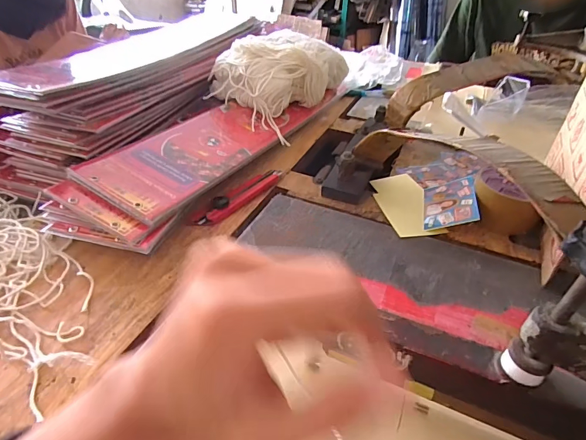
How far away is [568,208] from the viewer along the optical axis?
0.28 m

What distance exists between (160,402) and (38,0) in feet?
4.01

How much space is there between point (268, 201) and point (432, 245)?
0.659 feet

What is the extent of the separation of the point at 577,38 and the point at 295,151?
54.6 centimetres

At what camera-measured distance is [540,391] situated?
0.22 metres

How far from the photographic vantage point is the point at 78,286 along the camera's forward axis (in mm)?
357

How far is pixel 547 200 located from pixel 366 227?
19.8cm

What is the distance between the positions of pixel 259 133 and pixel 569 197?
38.6 cm

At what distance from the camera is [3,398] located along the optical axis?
0.28 meters

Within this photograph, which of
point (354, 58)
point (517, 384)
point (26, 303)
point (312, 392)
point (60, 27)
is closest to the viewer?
point (312, 392)

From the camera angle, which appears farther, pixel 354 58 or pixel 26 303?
pixel 354 58

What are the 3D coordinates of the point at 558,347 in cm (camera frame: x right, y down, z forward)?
(13.4, 6.4, 19.3)

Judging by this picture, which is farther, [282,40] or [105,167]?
[282,40]

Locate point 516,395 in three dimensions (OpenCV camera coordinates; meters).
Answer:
(0.129, 0.101, 0.221)

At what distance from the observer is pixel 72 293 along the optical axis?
13.86 inches

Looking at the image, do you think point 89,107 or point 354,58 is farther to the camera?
point 354,58

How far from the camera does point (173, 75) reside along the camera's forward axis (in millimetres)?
561

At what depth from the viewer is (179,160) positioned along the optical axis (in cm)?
45.6

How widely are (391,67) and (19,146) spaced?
64.5cm

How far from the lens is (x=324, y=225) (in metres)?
0.45

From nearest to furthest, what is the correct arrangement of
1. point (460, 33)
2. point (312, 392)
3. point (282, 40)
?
point (312, 392) → point (282, 40) → point (460, 33)

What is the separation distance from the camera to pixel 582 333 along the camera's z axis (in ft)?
0.63

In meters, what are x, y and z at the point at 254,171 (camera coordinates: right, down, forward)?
(-0.053, -0.066, 0.517)
